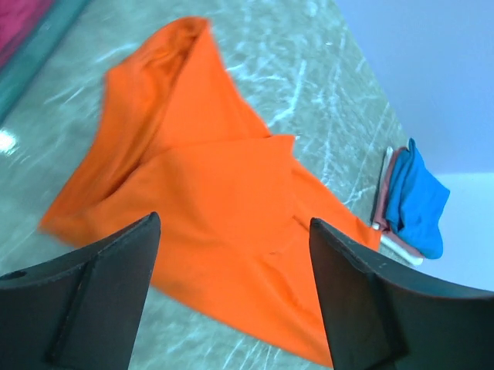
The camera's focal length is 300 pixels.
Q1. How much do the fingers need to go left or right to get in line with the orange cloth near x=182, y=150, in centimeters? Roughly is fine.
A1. 6 centimetres left

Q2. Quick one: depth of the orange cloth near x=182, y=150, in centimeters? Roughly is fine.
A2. 30 centimetres

